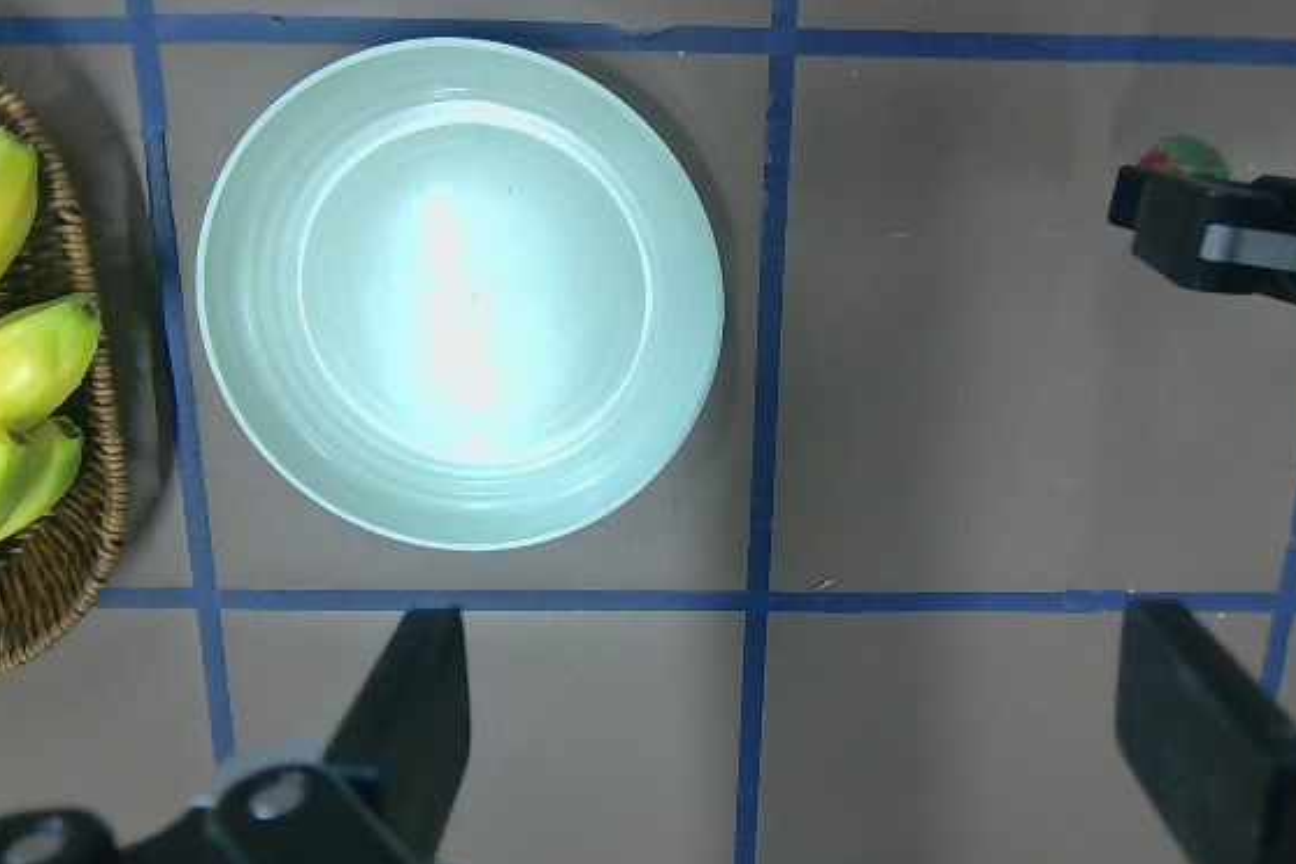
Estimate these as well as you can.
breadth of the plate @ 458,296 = 19.5 cm
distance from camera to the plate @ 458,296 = 42.5 cm
